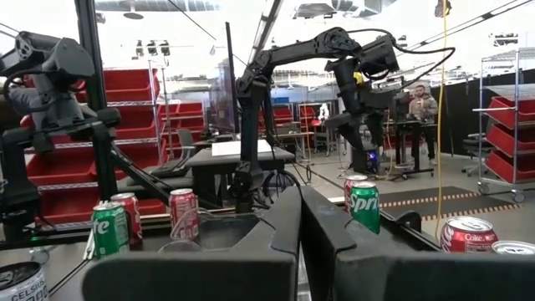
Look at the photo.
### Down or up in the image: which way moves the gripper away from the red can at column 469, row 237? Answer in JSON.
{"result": "up"}

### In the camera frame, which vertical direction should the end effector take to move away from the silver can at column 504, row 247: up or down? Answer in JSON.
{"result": "up"}

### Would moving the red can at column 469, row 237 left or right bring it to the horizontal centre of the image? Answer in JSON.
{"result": "left"}

